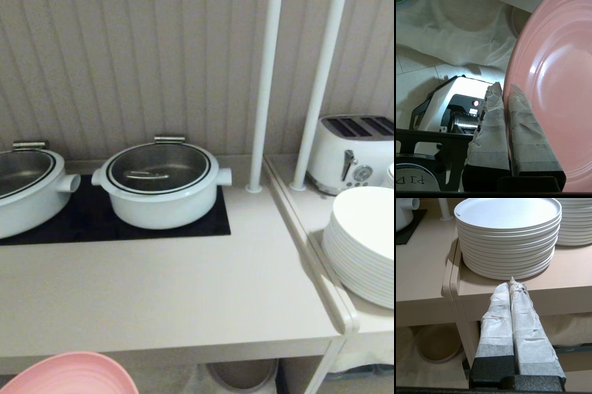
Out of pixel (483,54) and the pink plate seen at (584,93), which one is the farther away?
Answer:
In terms of distance to the camera, between pixel (483,54) and the pink plate seen at (584,93) the larger belongs to pixel (483,54).
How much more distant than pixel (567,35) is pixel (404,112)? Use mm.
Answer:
The distance from the camera to pixel (404,112) exceeds that to pixel (567,35) by 847 millimetres.
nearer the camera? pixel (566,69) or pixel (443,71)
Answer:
Between pixel (566,69) and pixel (443,71), the lens is nearest to pixel (566,69).
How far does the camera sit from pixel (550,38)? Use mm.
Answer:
The camera depth at pixel (550,38) is 152 millimetres.
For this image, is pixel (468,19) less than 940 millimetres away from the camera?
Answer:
yep
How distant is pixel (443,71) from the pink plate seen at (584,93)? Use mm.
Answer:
The real-world distance between the pink plate seen at (584,93) and pixel (443,71) is approximately 991 millimetres.
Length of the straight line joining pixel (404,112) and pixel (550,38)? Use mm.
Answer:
The 3D distance between pixel (404,112) and pixel (550,38) comes to 1032 millimetres.
